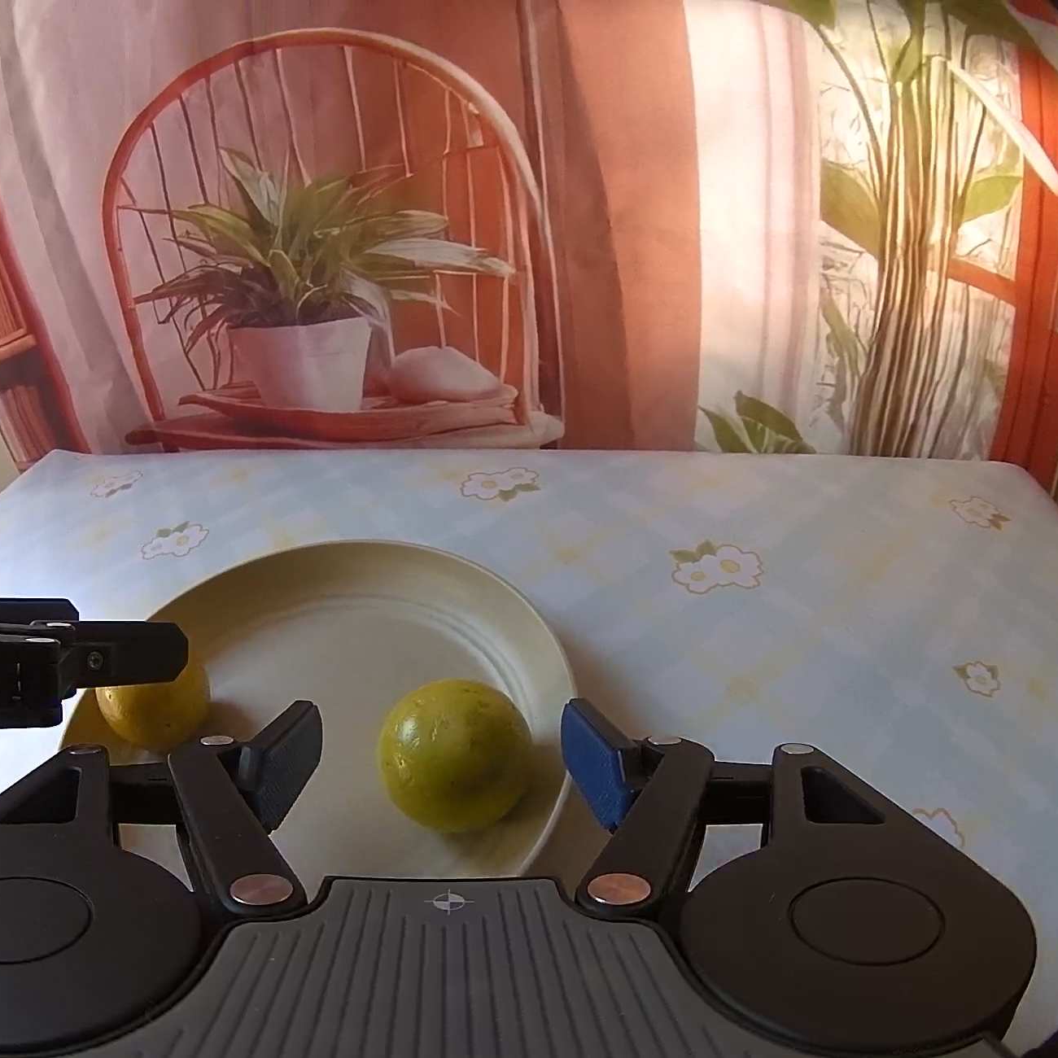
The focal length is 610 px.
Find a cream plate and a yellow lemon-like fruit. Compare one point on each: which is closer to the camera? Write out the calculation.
Cream plate: at (345, 626), depth ≈ 25.9 cm
Yellow lemon-like fruit: at (453, 744), depth ≈ 16.2 cm
Compare the depths: 16.2 < 25.9
Closer: yellow lemon-like fruit
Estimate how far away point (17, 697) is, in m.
0.109
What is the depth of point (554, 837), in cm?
17.8
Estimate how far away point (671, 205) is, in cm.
34.5
